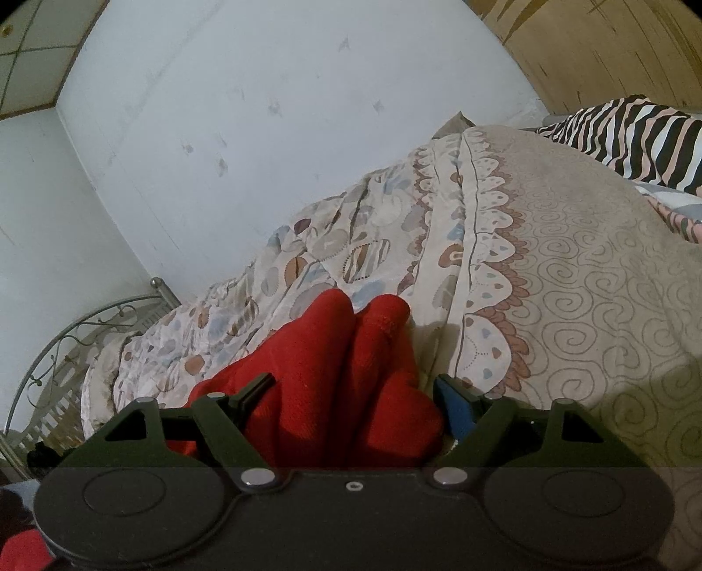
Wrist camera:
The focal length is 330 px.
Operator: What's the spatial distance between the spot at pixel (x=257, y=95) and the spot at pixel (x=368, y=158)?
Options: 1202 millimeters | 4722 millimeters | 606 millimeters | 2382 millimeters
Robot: 606 millimeters
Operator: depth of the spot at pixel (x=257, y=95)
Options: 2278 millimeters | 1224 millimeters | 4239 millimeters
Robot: 1224 millimeters
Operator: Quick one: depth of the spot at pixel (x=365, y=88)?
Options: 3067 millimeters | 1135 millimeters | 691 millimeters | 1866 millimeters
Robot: 1135 millimeters
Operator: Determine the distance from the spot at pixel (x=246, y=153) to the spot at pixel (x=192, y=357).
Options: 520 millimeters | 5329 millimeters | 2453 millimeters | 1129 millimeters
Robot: 1129 millimeters
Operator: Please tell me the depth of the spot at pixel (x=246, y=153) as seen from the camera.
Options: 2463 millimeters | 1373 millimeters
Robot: 1373 millimeters
